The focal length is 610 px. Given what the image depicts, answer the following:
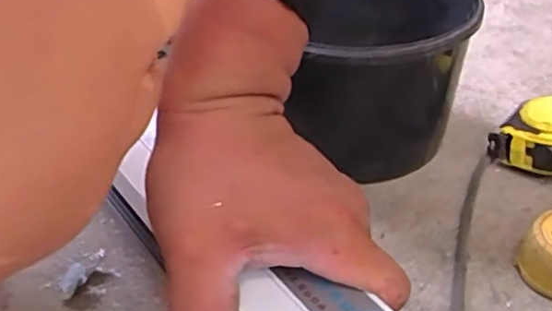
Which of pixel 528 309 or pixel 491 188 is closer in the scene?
pixel 528 309

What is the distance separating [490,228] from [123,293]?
242 mm

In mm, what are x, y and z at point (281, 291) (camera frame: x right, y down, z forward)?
(2, 54, 240)

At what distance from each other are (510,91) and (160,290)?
1.168 ft

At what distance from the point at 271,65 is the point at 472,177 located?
24.3 cm

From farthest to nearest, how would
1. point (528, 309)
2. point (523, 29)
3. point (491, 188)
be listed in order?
point (523, 29) → point (491, 188) → point (528, 309)

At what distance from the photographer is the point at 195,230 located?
0.748 ft

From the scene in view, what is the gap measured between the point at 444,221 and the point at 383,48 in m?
0.124

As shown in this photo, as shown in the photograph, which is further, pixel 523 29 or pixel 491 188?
pixel 523 29

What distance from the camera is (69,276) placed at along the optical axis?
1.235 ft

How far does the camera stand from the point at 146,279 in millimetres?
386

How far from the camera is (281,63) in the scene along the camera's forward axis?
0.861ft

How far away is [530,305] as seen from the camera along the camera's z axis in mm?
340

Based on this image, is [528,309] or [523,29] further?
[523,29]

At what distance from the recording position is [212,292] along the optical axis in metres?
0.225

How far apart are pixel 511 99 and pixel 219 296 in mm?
399

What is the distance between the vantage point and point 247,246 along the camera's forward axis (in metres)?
0.231

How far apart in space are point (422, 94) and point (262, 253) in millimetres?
243

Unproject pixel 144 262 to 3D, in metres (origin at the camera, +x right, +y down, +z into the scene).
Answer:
(-0.084, 0.070, 0.399)

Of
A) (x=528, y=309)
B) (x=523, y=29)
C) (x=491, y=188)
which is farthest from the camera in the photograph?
(x=523, y=29)

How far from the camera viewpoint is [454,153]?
46.8 centimetres

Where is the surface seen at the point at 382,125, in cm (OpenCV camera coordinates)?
(7.9, -2.2, 44.5)

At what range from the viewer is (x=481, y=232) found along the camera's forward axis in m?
0.394
